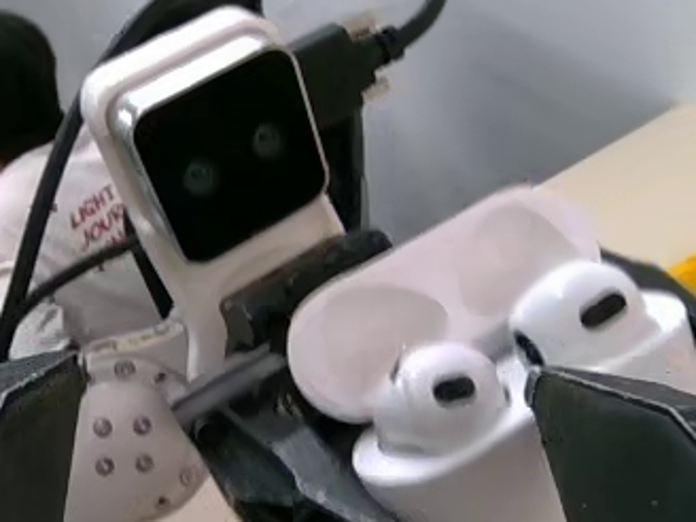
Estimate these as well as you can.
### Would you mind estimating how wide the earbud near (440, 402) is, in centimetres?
about 1.8 cm

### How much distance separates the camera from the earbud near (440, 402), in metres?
about 0.113 m

